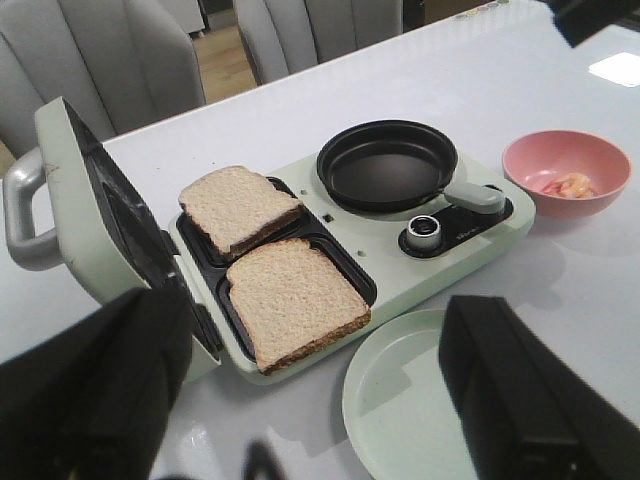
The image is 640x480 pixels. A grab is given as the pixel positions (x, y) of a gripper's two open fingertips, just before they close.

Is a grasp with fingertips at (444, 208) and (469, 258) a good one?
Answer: No

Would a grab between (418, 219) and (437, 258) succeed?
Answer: Yes

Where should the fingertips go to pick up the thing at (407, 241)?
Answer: [[405, 216], [439, 266]]

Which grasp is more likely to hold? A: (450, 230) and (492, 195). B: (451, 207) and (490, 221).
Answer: A

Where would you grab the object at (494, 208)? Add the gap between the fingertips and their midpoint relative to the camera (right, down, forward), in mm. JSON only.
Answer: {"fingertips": [[436, 213], [507, 211]], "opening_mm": 69, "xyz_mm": [154, -5, 501]}

